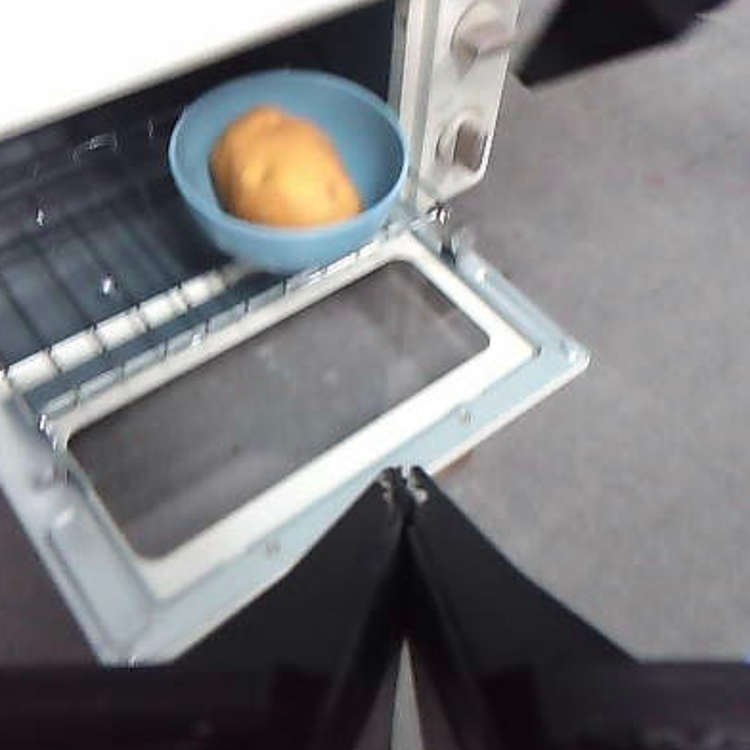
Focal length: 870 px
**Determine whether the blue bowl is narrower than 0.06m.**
No

